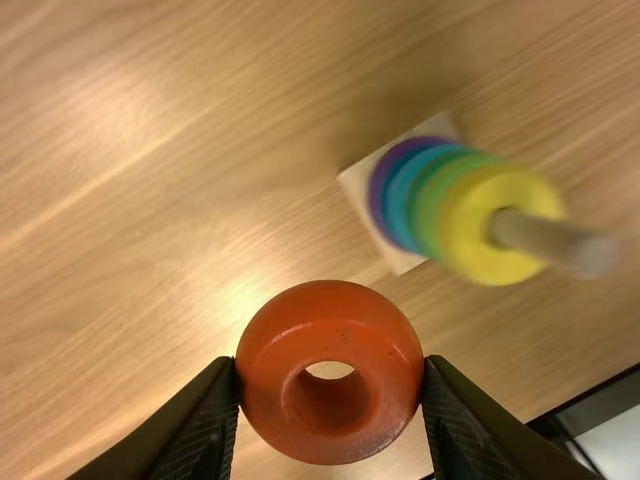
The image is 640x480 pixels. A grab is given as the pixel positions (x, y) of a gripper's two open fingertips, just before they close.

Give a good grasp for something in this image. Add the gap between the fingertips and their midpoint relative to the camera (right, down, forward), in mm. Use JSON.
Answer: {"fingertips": [[512, 284], [552, 182]], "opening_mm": 37, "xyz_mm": [72, -1, 133]}

